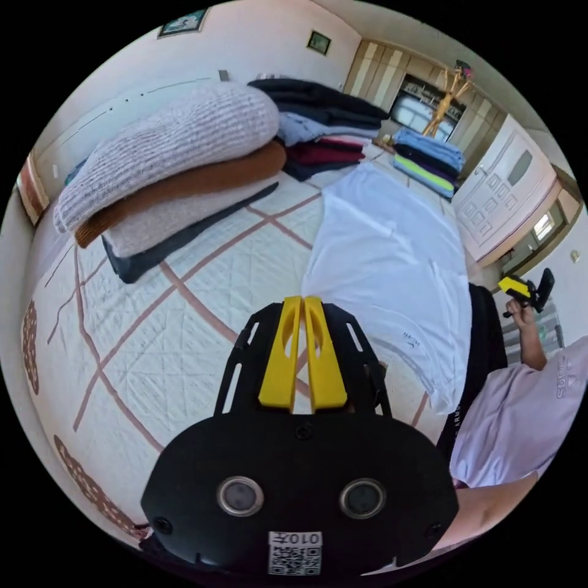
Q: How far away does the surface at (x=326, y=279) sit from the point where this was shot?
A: Around 31.6 centimetres
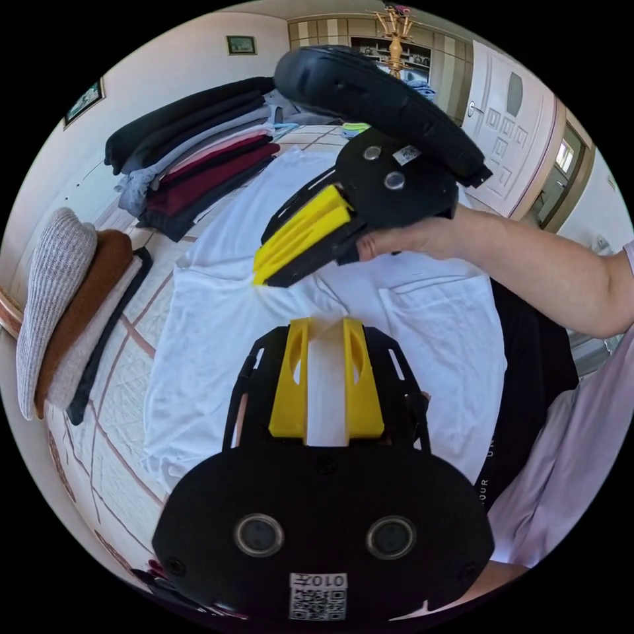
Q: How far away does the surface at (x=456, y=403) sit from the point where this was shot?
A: Around 17.9 centimetres
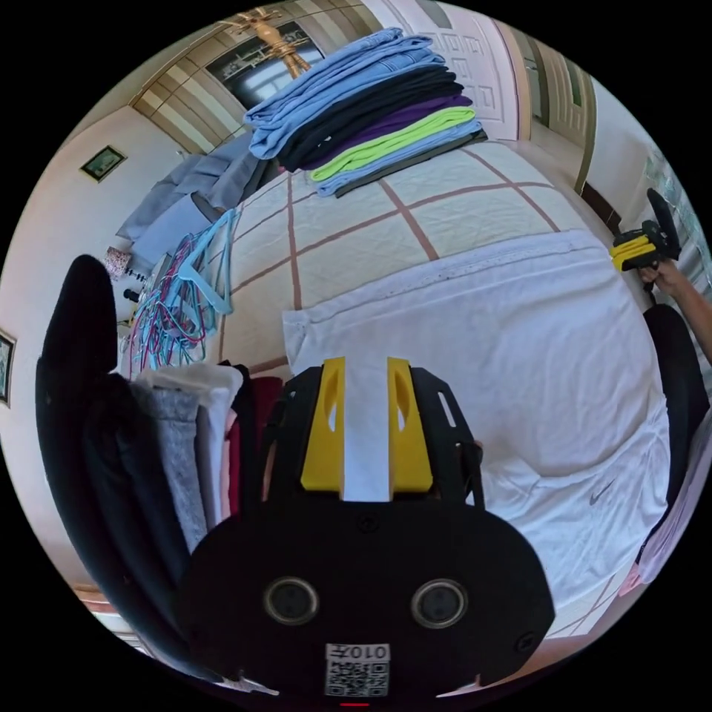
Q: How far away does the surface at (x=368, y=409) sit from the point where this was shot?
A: Around 26.5 centimetres
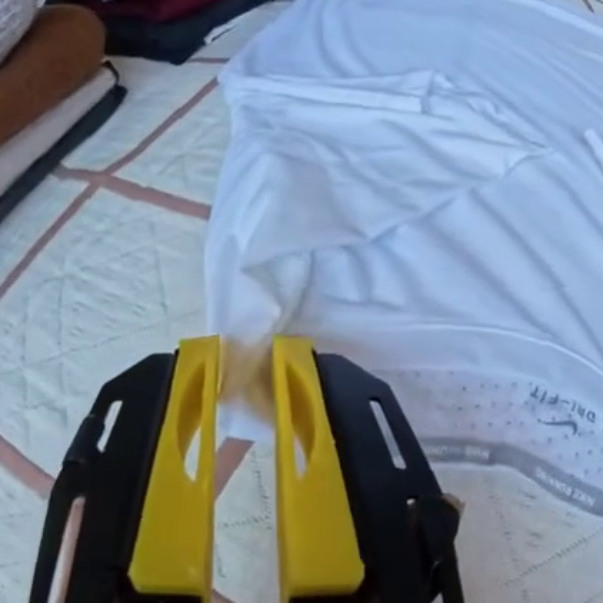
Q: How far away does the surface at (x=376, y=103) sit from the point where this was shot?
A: Around 35.3 centimetres
